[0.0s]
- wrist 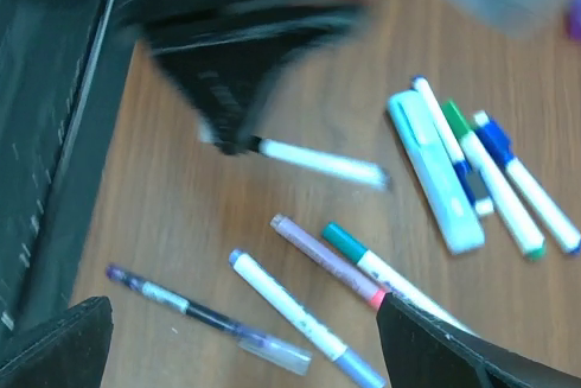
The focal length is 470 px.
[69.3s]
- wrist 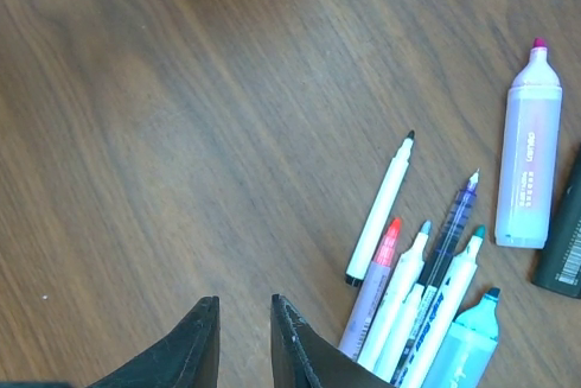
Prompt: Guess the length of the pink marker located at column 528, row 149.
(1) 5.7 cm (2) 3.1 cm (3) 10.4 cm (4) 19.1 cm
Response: 3

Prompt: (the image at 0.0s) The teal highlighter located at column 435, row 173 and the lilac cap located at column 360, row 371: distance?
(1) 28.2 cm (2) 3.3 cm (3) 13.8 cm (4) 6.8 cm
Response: 3

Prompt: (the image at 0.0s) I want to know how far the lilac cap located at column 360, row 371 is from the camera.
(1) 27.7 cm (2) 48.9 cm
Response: 1

